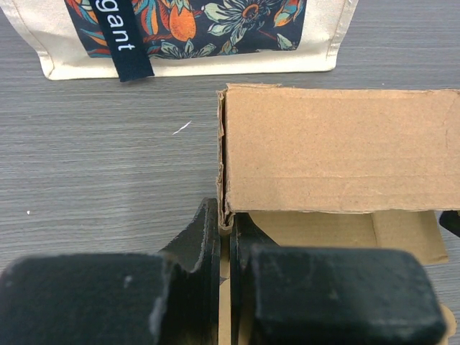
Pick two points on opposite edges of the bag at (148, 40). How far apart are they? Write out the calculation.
Actual size ≈ 33.7 cm
Opposite edges: (26, 40), (341, 40)
Size in pixels = 341 − 26 = 315 px
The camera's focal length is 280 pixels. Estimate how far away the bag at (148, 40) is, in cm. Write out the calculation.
Distance from the camera = focal length × actual size ÷ size in pixels = 280 × 33.7 ÷ 315 = 30.0 cm
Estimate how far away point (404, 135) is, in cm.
10.7
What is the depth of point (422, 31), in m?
0.404
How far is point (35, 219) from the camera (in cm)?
24.2
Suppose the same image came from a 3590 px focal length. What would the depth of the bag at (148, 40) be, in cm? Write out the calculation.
Distance from the camera = focal length × actual size ÷ size in pixels = 3590 × 33.7 ÷ 315 = 384.1 cm
